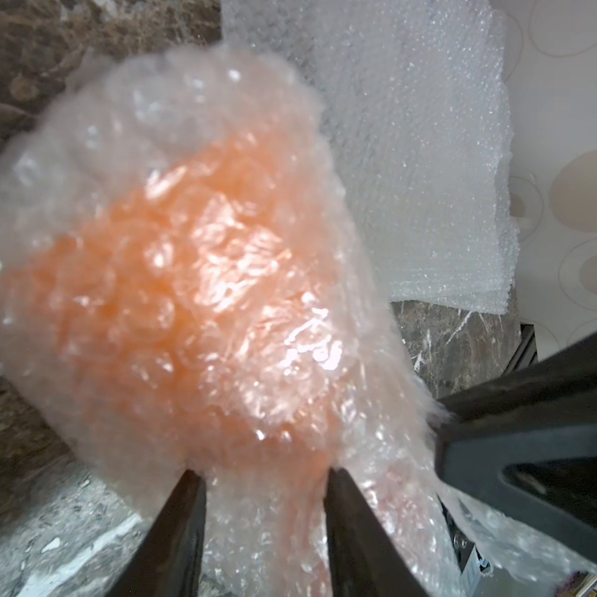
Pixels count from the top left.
From the end effector fingertips to the bubble wrap at (402, 63) it is 315 mm.
